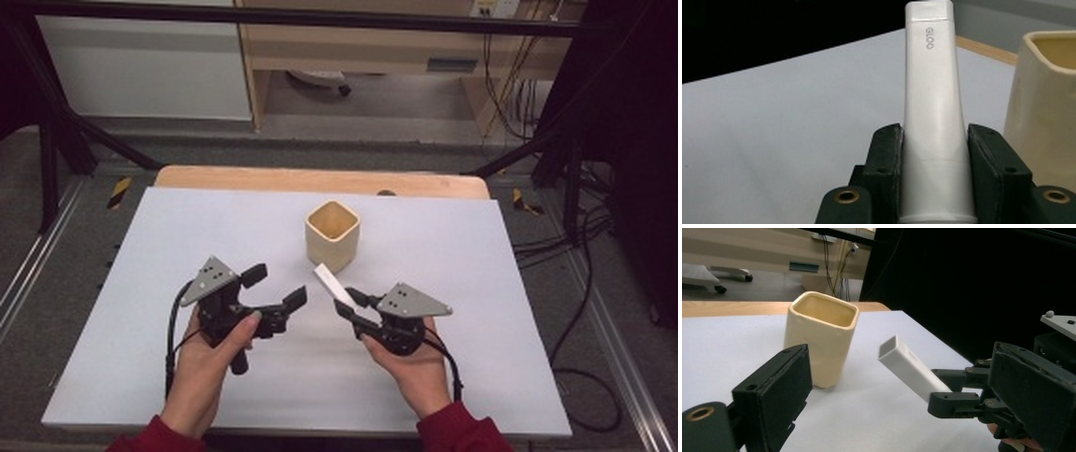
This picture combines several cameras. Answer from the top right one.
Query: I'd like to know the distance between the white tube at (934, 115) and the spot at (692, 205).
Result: The Euclidean distance from the white tube at (934, 115) to the spot at (692, 205) measures 24.6 cm.
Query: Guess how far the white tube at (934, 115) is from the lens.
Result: From the viewpoint of this photo, the white tube at (934, 115) is 8.7 cm away.
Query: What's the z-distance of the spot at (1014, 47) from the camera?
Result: The spot at (1014, 47) appears at a camera distance of 151.0 cm.
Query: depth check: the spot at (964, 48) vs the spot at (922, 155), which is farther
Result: Of the pair the spot at (964, 48) and the spot at (922, 155), the one farther out is the spot at (964, 48).
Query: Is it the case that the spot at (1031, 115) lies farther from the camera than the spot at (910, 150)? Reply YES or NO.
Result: YES
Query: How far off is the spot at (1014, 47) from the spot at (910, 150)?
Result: The distance of the spot at (910, 150) from the spot at (1014, 47) is about 162.9 cm.
